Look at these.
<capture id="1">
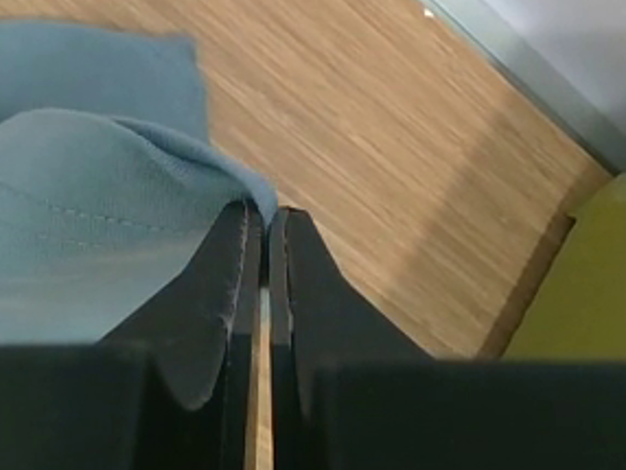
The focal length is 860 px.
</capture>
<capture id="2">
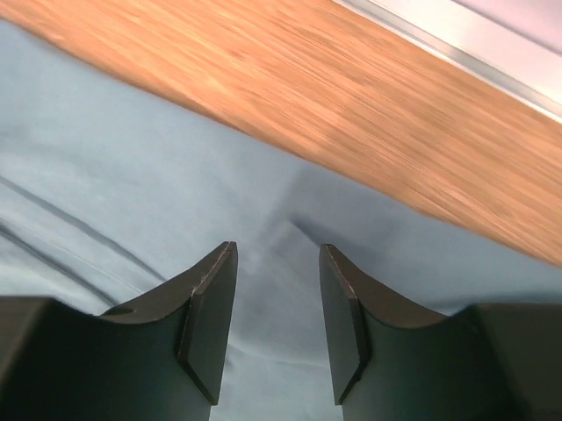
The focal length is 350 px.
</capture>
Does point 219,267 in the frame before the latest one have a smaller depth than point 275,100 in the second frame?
Yes.
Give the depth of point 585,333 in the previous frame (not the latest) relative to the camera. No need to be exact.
407 mm.
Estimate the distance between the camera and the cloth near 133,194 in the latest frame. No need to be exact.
211 mm.
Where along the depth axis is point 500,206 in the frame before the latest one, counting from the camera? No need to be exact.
480 mm.
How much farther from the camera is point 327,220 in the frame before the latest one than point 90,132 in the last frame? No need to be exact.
216 mm.
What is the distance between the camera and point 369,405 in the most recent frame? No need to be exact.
74 mm.
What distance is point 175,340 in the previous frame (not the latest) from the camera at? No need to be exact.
88 mm.
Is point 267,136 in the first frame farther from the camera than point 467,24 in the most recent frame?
Yes.
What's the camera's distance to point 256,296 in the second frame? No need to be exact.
196 mm.
